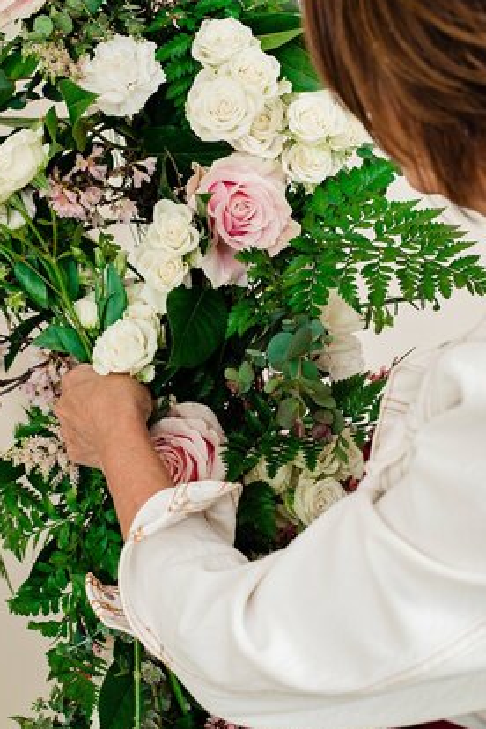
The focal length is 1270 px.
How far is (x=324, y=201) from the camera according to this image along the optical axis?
111 centimetres

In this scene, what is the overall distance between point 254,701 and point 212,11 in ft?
1.95

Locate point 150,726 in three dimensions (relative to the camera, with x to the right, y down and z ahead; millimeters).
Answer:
(-84, 329, 1176)

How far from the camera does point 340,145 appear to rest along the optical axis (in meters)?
1.10

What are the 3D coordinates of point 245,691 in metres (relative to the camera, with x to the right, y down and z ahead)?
(0.00, 0.21, 0.84)

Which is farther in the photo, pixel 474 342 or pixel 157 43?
pixel 157 43

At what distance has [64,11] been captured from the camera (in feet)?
3.51

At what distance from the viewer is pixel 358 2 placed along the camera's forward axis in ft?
2.48

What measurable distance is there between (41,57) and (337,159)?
0.89 feet

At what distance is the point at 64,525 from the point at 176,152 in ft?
1.17

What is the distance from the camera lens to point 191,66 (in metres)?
1.10

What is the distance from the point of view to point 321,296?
3.60 ft

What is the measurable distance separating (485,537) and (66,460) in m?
0.55

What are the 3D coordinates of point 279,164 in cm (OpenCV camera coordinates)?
(3, -17, 110)

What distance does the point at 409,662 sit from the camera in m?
0.75

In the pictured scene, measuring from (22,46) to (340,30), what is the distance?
43 cm

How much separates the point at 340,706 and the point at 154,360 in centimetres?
41

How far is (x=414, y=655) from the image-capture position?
74 cm

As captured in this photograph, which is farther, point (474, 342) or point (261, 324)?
point (261, 324)

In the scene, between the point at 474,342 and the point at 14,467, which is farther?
the point at 14,467

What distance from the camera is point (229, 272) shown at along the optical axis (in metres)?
1.11
